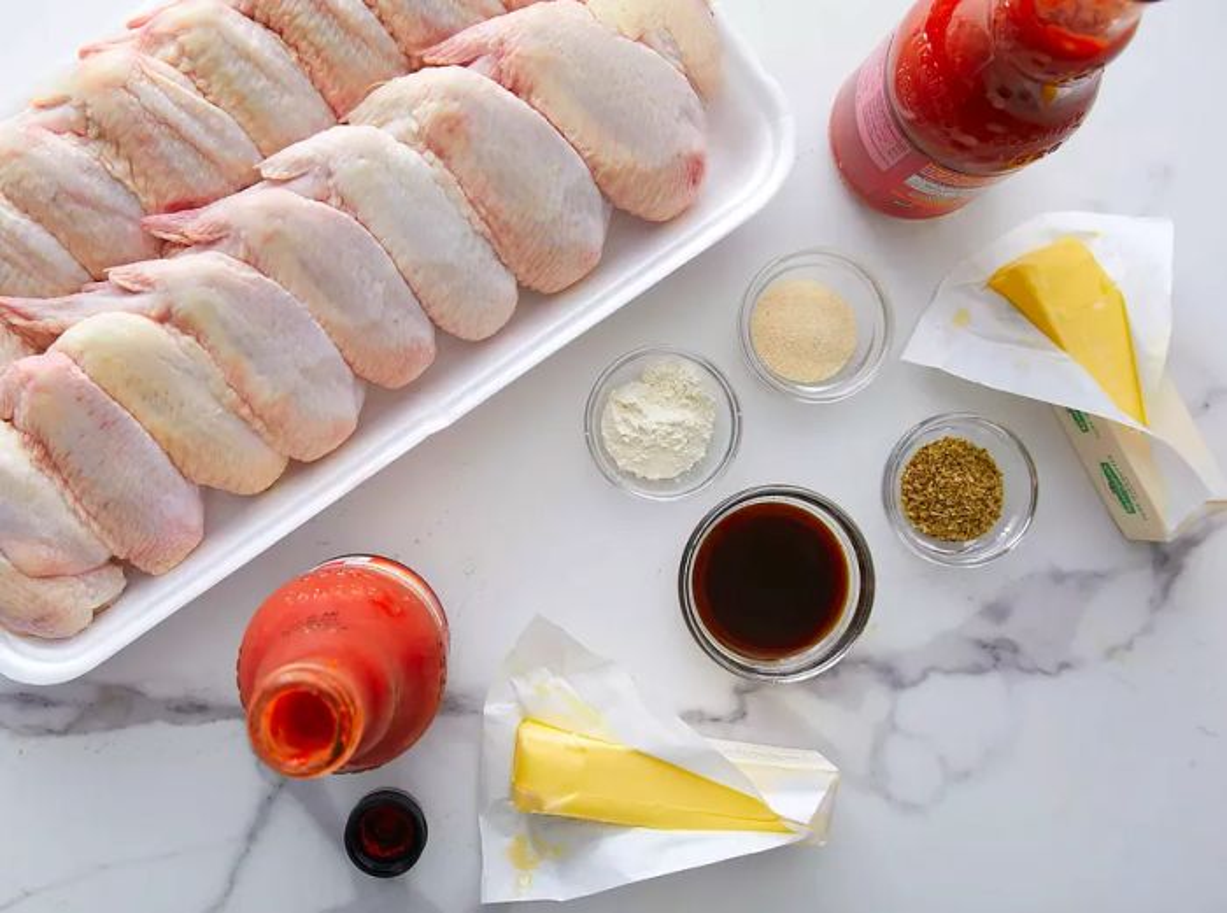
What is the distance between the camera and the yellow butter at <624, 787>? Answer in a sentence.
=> Relative to the camera, the yellow butter at <624, 787> sits at a depth of 0.614 m.
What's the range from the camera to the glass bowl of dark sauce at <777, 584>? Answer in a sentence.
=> The camera is separated from the glass bowl of dark sauce at <777, 584> by 0.637 m.
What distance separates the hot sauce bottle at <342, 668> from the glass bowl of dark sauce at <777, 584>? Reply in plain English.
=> Straight-line distance, the hot sauce bottle at <342, 668> to the glass bowl of dark sauce at <777, 584>: 0.194 m.
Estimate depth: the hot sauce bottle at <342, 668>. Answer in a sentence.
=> The distance from the camera to the hot sauce bottle at <342, 668> is 0.510 m.
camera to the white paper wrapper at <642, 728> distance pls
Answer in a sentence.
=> The z-distance from the camera to the white paper wrapper at <642, 728> is 0.621 m.
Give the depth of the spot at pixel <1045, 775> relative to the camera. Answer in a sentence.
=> In this image, the depth of the spot at pixel <1045, 775> is roughly 0.651 m.
